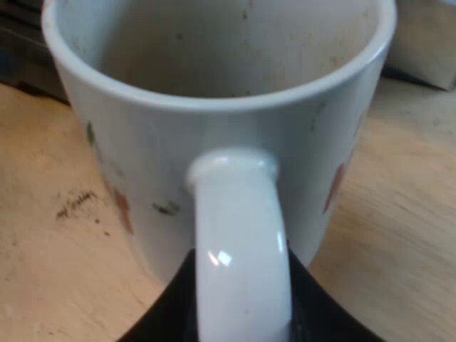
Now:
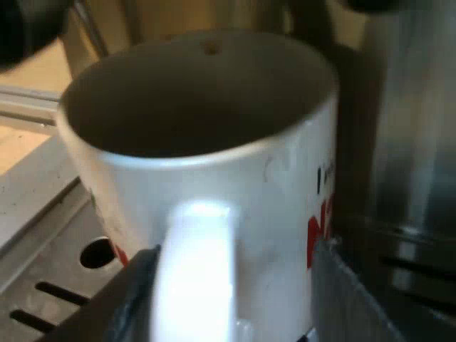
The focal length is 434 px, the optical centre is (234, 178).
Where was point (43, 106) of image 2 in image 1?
out of view
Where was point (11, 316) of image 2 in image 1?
out of view
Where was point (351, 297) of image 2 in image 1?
on the gripper
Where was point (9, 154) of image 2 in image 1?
out of view
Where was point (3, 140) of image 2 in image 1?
out of view
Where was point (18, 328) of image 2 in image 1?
out of view
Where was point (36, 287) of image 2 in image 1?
out of view
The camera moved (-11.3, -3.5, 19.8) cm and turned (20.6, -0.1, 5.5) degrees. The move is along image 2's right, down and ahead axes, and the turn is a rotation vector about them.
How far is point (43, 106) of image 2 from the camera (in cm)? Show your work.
Match in image 1: out of view, so can't triangulate
Depth by eye ≈ 42.6 cm
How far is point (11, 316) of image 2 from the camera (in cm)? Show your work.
Match in image 1: out of view, so can't triangulate
Depth by eye ≈ 19.3 cm
